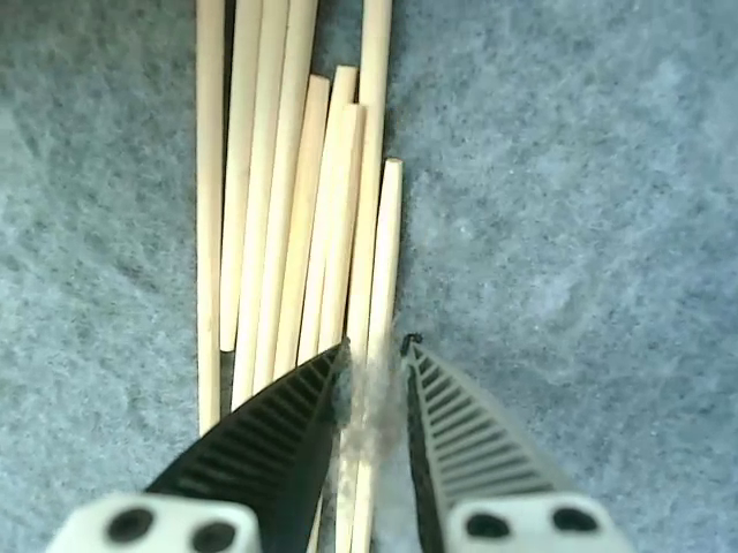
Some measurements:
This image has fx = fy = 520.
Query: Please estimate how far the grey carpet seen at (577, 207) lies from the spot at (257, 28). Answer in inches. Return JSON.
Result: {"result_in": 3.2}
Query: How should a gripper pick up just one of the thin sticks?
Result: Close the fingertips gently across the sides of a single stick, keeping clear of its neighbours.
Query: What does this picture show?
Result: A gripper with two dark, ridged fingers is positioned over a group of pale wooden sticks lying roughly side by side on a mottled blue-grey surface.
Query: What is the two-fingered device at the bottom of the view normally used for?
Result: Grasping and picking up objects
